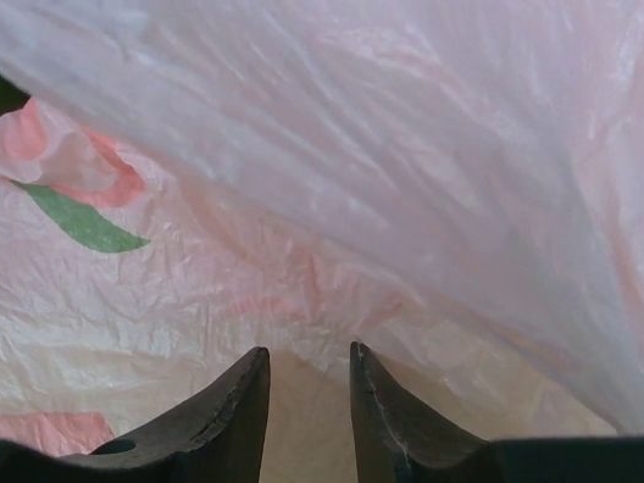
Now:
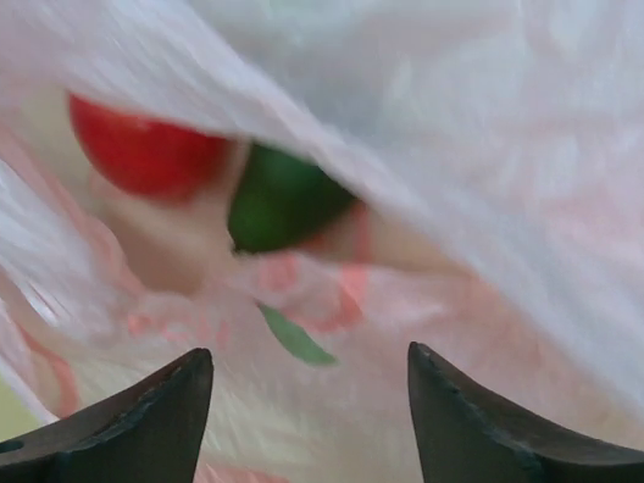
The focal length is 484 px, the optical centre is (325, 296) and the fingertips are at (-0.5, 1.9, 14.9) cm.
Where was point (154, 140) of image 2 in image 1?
out of view
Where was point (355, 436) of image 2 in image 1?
[190, 337]
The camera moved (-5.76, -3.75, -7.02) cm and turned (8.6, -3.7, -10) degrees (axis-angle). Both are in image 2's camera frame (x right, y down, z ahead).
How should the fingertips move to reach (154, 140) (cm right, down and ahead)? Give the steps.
Same point in image 1: out of view, so can't triangulate
Depth by eye ≈ 24.6 cm
Right of the camera = (x − centre x) × depth / focal length = (154 − 325) × 24.6 / 484 = -8.7 cm
Down from the camera = (y − centre y) × depth / focal length = (140 − 296) × 24.6 / 484 = -7.9 cm
Offset = (right, down, depth) − fingertips = (-8.7, -7.9, 24.6) − (-0.5, 1.9, 14.9) = (-8.2, -9.8, 9.7) cm
Between the fingers? no
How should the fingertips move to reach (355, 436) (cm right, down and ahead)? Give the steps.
Same point in image 1: (190, 337)
Lens distortion: small
With the camera's turn undone = (190, 337) rotated by (-8.6, 3.7, 10) degrees = (209, 388)
Disparity in x = 209 − 355 = -146 px
Pixels from centre = 209 − 325 = -116 px
Depth = (focal length × move right − pixels from centre × move ahead) / disparity = (484 × (-5.76) − (-116) × (-7.02)) / (-146) = (-2787.84 − 814.32) / (-146) = -3602.16 / (-146) = 24.7 cm
Right of the camera = (x − centre x) × depth / focal length = (355 − 325) × 24.7 / 484 = 1.5 cm
Down from the camera = (y − centre y) × depth / focal length = (436 − 296) × 24.7 / 484 = 7.1 cm
Offset = (right, down, depth) − fingertips = (1.5, 7.1, 24.7) − (-0.5, 1.9, 14.9) = (2.0, 5.2, 9.8) cm
Between the fingers? no
